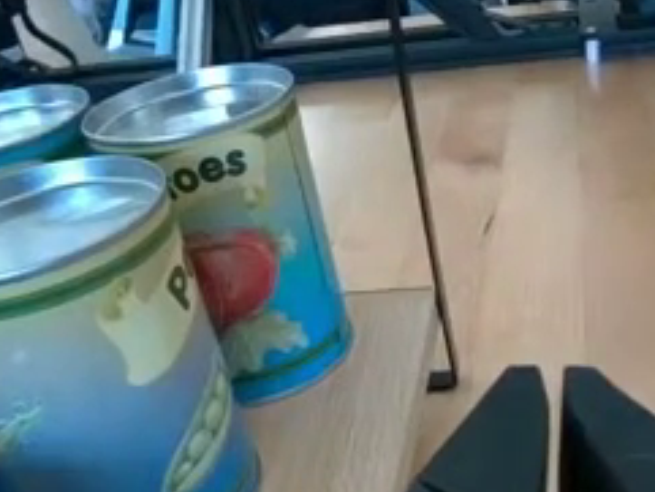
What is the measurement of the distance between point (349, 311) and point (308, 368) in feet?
0.140

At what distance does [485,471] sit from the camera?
0.242ft

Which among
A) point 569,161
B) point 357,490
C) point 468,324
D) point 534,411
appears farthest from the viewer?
point 569,161

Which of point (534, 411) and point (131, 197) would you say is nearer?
point (534, 411)

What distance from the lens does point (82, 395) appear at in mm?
218

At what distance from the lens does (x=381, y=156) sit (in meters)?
0.599

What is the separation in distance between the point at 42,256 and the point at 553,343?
233 millimetres

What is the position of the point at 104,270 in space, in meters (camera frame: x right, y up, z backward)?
(-0.049, -0.006, -0.210)

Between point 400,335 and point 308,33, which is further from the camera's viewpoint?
point 308,33

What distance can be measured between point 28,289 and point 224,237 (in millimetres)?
82

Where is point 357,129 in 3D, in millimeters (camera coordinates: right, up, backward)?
(24, 85, -656)

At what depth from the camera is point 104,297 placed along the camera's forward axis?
21.2cm

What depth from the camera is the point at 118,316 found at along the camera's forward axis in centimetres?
21.5

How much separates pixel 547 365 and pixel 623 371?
0.032m

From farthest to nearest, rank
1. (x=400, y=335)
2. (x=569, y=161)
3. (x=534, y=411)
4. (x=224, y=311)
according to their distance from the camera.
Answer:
(x=569, y=161), (x=400, y=335), (x=224, y=311), (x=534, y=411)

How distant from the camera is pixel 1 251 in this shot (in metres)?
0.218

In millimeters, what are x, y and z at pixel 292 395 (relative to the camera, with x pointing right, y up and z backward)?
(-11, -51, -305)

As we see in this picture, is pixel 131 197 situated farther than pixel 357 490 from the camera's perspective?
No

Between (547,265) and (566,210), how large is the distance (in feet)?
0.192

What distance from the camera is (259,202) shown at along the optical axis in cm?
27.6

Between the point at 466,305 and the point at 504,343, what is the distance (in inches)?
1.52

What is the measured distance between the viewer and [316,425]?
289 mm

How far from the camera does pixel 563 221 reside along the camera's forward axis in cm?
46.8
